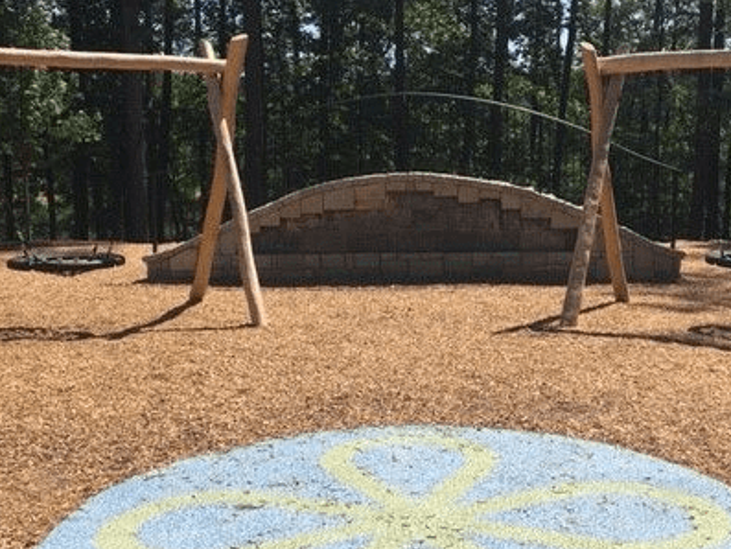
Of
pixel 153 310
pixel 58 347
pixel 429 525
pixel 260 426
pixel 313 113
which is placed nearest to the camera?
pixel 429 525

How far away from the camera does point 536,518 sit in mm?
3553

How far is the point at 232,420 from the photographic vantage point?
5.11 m

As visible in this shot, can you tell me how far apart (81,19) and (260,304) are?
799 inches

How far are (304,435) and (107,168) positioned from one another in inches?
1040

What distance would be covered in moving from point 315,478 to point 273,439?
2.48ft

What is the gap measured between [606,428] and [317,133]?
2647 cm

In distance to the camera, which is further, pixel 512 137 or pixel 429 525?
pixel 512 137

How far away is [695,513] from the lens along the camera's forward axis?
3.61 meters

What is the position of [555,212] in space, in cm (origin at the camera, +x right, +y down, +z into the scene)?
(227, -74, 1040)

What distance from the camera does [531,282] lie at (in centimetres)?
1035

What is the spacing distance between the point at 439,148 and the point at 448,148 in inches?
17.4

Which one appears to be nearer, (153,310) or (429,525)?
(429,525)

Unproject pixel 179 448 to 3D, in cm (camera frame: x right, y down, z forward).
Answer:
(-97, 91, 465)

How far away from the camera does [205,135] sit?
3145cm

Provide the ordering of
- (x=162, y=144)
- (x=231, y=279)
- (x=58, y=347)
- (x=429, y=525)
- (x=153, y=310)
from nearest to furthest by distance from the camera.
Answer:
(x=429, y=525) → (x=58, y=347) → (x=153, y=310) → (x=231, y=279) → (x=162, y=144)

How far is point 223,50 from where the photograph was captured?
27675 millimetres

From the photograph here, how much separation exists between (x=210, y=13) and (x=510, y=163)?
37.7 ft

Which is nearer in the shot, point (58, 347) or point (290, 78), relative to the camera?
point (58, 347)

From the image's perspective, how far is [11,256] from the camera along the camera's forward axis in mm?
14049

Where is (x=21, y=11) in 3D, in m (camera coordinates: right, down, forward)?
(-6.99, -5.33, 18.40)

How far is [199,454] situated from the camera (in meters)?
4.56

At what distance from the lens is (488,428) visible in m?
4.92
